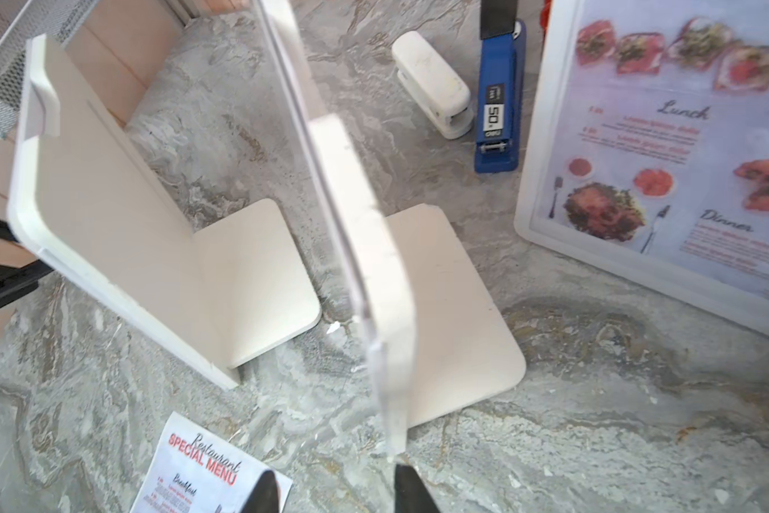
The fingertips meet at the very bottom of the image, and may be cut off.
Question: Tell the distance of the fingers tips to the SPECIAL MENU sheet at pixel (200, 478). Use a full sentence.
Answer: Measured at the fingertips, my distance to the SPECIAL MENU sheet at pixel (200, 478) is 0.277 m.

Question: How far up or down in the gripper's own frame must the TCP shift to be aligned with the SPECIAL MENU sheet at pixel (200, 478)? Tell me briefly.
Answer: The gripper should go 0.199 m down.

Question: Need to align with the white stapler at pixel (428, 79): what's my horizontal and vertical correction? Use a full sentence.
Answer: In its own frame, the gripper should go toward the white stapler at pixel (428, 79) by 0.073 m to the right and 0.080 m up.

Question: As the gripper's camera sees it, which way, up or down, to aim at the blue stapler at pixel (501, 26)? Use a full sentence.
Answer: For pointing at the blue stapler at pixel (501, 26), the required shift in the wrist image is up.

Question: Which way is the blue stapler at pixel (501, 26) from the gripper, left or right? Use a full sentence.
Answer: For alignment with the blue stapler at pixel (501, 26), the direction of travel is right.

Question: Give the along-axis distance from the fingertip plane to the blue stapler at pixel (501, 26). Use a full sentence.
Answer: Along the tool axis, the blue stapler at pixel (501, 26) sits beyond the tool tip by 0.284 m.

